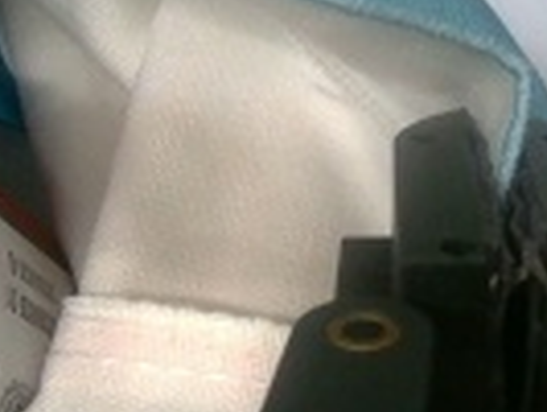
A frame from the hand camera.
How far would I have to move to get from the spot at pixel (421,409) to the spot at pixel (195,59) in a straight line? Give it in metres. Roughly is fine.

~0.08 metres

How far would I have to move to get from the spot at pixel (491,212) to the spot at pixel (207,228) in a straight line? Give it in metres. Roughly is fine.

~0.05 metres

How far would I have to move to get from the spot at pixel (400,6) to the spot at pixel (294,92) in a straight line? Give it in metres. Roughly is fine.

~0.02 metres

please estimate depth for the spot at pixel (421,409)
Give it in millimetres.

~64 millimetres

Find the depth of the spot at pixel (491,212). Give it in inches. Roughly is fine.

~3 inches

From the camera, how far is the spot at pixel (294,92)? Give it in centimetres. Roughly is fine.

~13 centimetres

